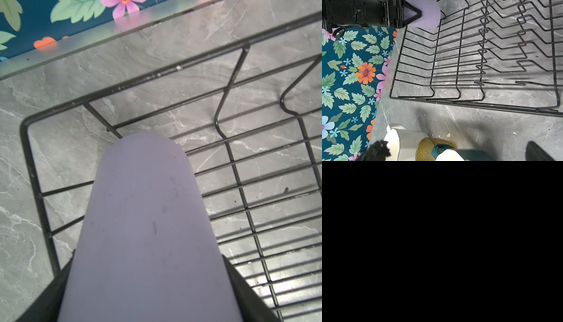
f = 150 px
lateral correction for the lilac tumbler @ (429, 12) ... left
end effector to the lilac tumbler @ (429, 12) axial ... 15.1 in
